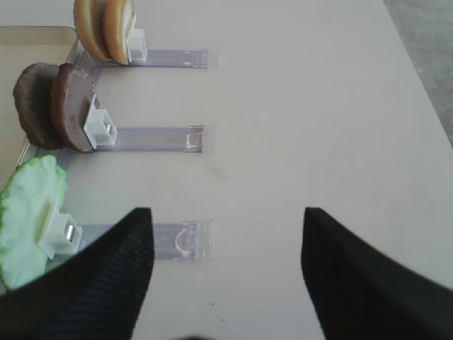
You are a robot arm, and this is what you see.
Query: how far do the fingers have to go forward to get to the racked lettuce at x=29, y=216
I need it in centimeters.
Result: 13.4
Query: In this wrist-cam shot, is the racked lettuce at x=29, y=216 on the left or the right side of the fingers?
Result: left
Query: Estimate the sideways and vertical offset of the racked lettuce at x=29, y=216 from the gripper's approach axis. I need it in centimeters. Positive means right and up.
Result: [-15.5, -7.5]
